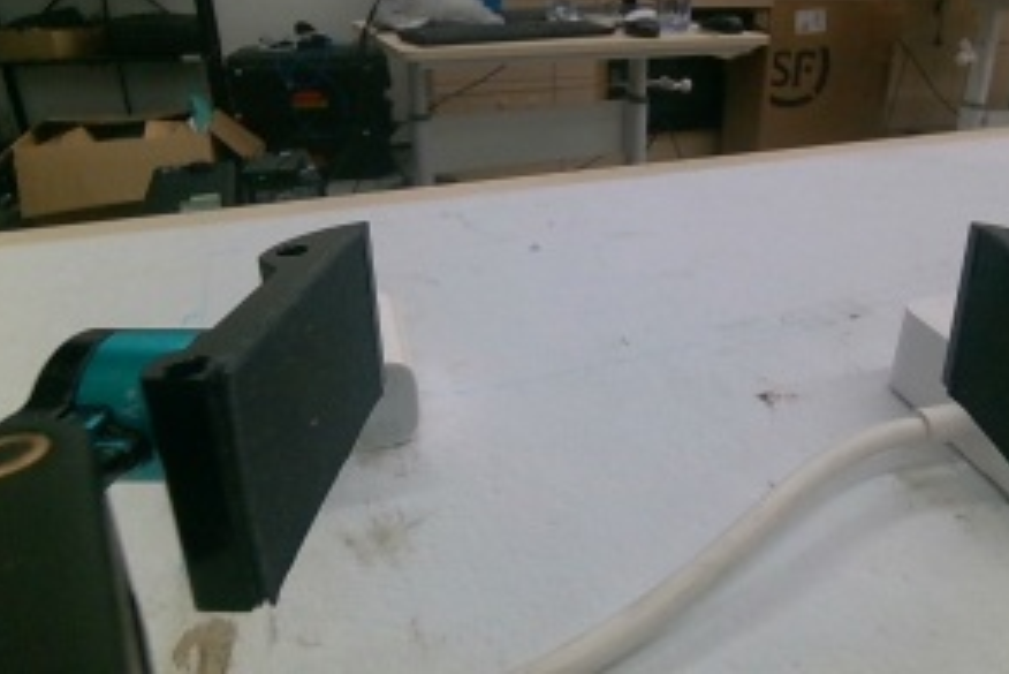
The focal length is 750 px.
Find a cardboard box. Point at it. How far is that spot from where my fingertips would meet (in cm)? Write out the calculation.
Where the fingertips would meet: at (667, 300), depth ≈ 11.2 cm
Cardboard box: at (810, 84), depth ≈ 275.5 cm
Forward = object depth − fingertip depth = 275.5 − 11.2 = 264.3 cm
Right of the fingertips ≈ 78.1 cm
Down from the fingertips ≈ -63.6 cm
Distance = √(forward² + right² + down²) = √(264.3² + 78.1² + (-63.6)²) = 282.8 cm
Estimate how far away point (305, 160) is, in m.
1.82
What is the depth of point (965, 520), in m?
0.19
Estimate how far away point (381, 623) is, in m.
0.16
